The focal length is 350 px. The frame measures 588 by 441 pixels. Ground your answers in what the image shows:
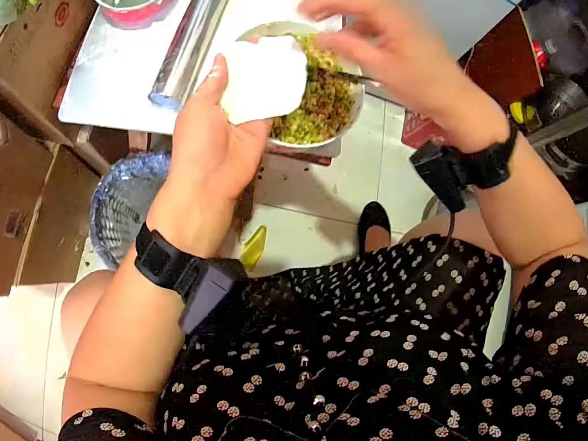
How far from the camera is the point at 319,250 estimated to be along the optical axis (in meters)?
0.896

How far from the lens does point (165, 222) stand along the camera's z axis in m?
0.260

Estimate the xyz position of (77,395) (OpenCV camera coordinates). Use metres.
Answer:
(-0.182, 0.162, 0.234)

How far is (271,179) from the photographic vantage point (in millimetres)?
904

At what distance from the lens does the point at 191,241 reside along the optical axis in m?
0.267

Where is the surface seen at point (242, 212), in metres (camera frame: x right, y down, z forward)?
(-0.130, -0.020, 0.881)

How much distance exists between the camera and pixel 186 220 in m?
0.261

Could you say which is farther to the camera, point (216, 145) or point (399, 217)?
point (399, 217)

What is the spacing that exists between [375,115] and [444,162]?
77.9 cm

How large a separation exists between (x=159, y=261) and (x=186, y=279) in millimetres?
26

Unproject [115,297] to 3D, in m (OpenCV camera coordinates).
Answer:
(-0.148, 0.069, 0.261)

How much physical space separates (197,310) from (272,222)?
0.634 m

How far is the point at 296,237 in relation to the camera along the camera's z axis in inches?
35.12

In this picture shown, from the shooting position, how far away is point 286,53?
29.8 cm

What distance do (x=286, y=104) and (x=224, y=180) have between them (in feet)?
0.303

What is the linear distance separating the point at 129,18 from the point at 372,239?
2.462 feet

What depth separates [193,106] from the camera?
26.2 centimetres

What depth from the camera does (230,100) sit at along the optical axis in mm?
298

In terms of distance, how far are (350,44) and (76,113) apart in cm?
38.1
